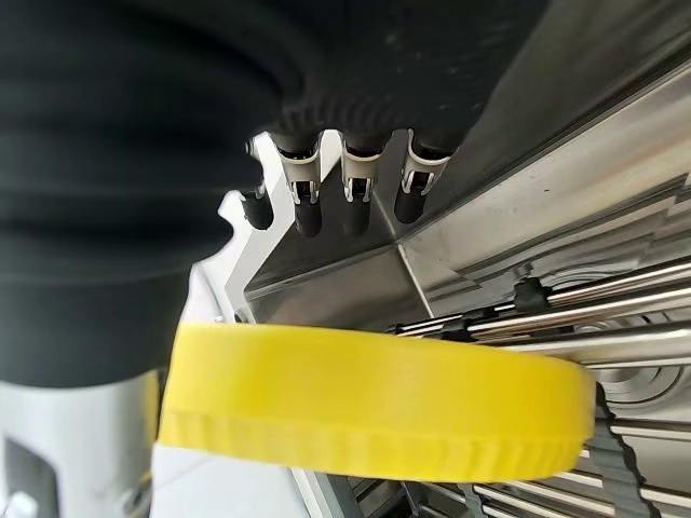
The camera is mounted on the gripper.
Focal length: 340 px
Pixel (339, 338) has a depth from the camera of 12.7 cm.
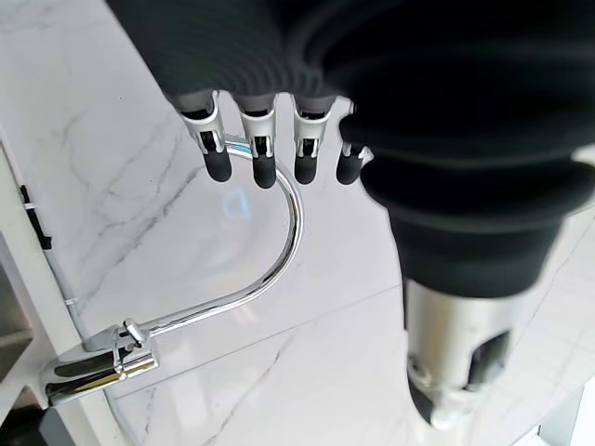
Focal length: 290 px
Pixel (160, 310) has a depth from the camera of 44.2 cm.
